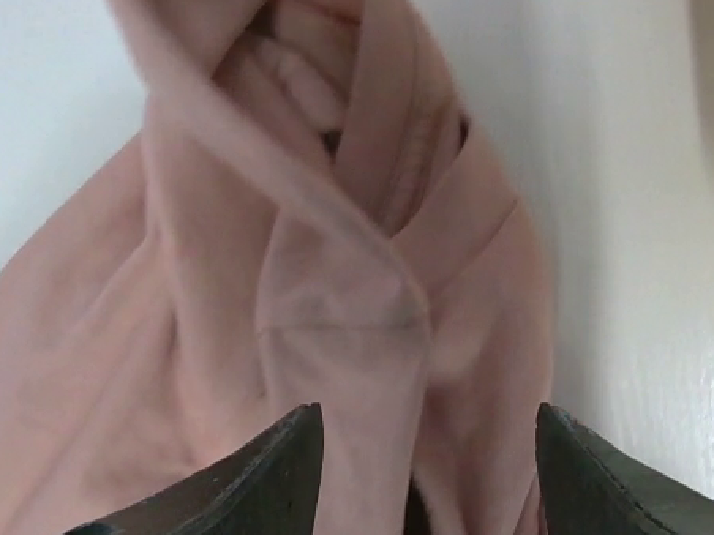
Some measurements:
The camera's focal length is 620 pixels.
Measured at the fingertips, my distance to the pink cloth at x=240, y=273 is 8 centimetres.
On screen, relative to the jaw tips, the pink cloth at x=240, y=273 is higher.
